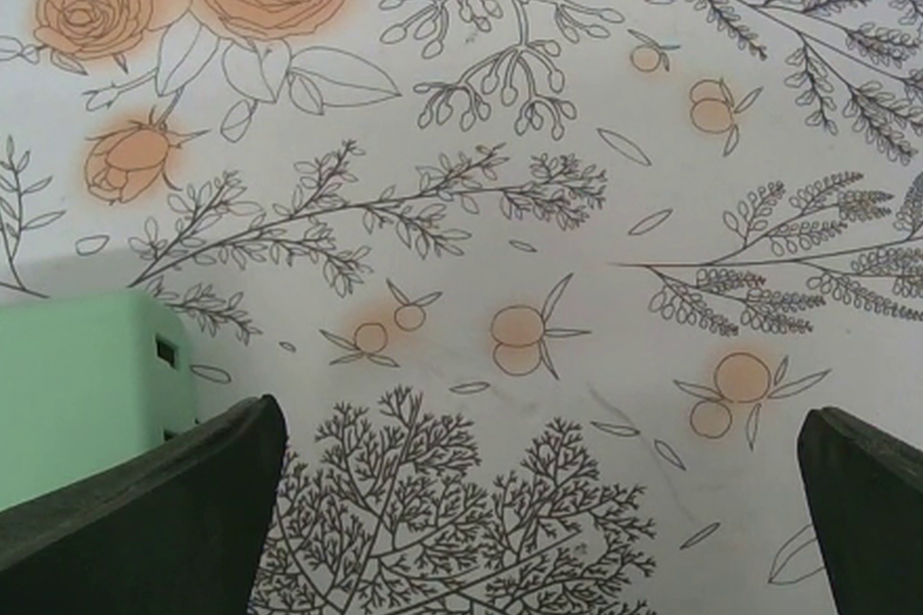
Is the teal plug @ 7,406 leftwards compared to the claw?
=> Yep
